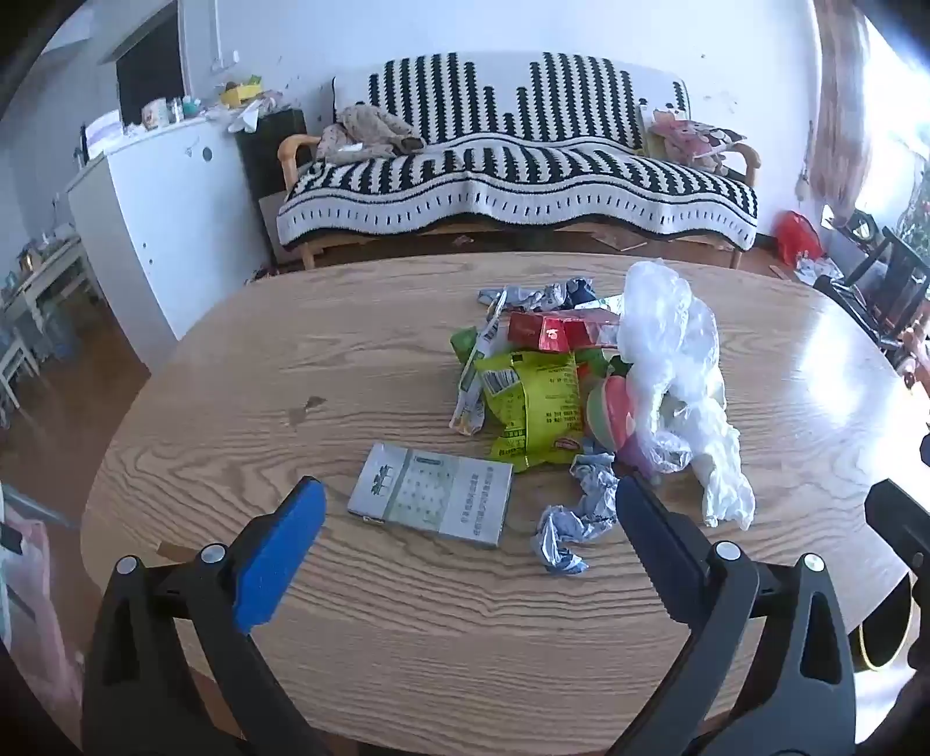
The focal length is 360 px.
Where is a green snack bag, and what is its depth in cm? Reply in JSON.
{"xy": [530, 389], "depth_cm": 22.8}
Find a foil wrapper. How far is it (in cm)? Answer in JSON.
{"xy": [563, 526], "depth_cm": 19.1}
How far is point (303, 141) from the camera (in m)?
0.943
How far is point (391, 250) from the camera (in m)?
1.274
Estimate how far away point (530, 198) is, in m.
0.918
